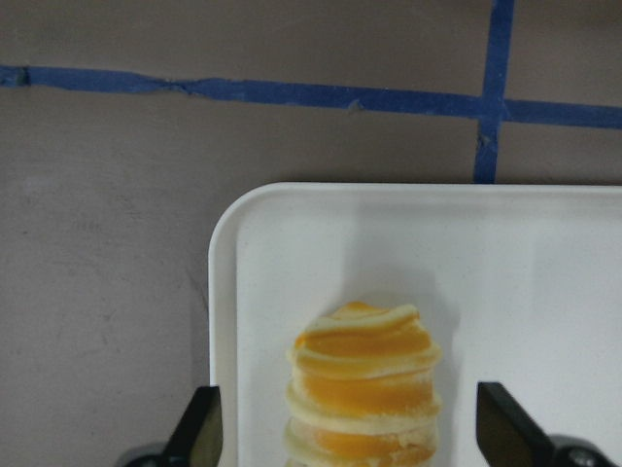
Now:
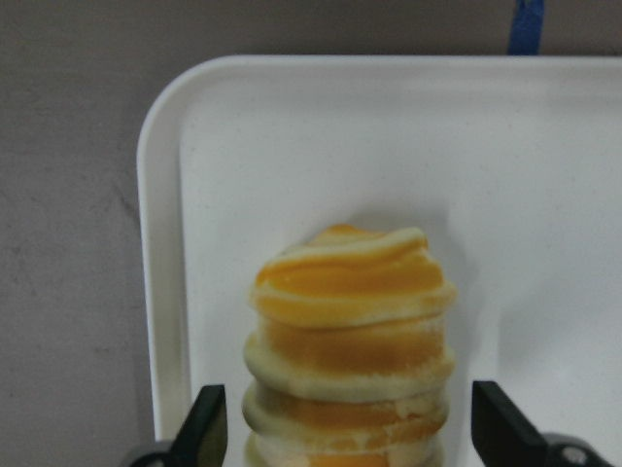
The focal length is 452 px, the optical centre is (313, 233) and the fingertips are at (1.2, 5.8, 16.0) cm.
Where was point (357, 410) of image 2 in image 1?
[370, 440]
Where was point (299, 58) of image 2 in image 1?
[327, 186]
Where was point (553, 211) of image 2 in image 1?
[511, 290]
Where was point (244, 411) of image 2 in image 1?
[284, 440]
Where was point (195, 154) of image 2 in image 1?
[248, 247]
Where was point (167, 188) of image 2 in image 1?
[227, 273]
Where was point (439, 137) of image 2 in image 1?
[427, 238]
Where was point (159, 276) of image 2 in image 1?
[219, 339]
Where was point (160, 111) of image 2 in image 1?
[226, 220]
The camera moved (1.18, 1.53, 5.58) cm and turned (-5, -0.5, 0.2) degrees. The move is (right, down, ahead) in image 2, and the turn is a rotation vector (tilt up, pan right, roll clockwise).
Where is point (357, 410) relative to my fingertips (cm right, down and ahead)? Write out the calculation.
Match in image 1: (370, 440)
Lens distortion: small
Without the rotation = (370, 440) rotated by (5, 0.5, -0.2) degrees = (373, 394)
Shift in x = 373 - 357 = 16 px
Pixels from centre = 373 - 313 = 60 px
Depth = (focal length * move right - pixels from centre * move ahead) / shift = (452 * 1.18 - 60 * 5.58) / 16 = (533.36 - 334.8) / 16 = 198.56 / 16 = 12.4 cm
Right of the camera = (x - centre x) * depth / focal length = (357 - 313) * 12.4 / 452 = 1.2 cm
Down from the camera = (y - centre y) * depth / focal length = (410 - 233) * 12.4 / 452 = 4.9 cm
From the fingertips = (right, down, depth) - fingertips = (1.2, 4.9, 12.4) - (1.2, 5.8, 16.0) = (0.0, -0.9, -3.6) cm
Between the fingers? maybe
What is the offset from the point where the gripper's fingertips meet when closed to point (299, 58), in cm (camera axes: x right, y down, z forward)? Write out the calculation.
Match in image 1: (327, 186)
Lens distortion: small
Without the rotation = (327, 186) rotated by (5, 0.5, -0.2) degrees = (331, 146)
Shift in y = 146 - 58 = 88 px
Pixels from centre = 146 - 233 = -87 px
Depth = (focal length * move down - pixels from centre * move ahead) / shift = (452 * 1.53 - (-87) * 5.58) / 88 = (691.56 - (-485.46)) / 88 = 1177.02 / 88 = 13.4 cm
Right of the camera = (x - centre x) * depth / focal length = (299 - 313) * 13.4 / 452 = -0.4 cm
Down from the camera = (y - centre y) * depth / focal length = (58 - 233) * 13.4 / 452 = -5.2 cm
From the fingertips = (right, down, depth) - fingertips = (-0.4, -5.2, 13.4) - (1.2, 5.8, 16.0) = (-1.6, -11.0, -2.6) cm
Between the fingers? no
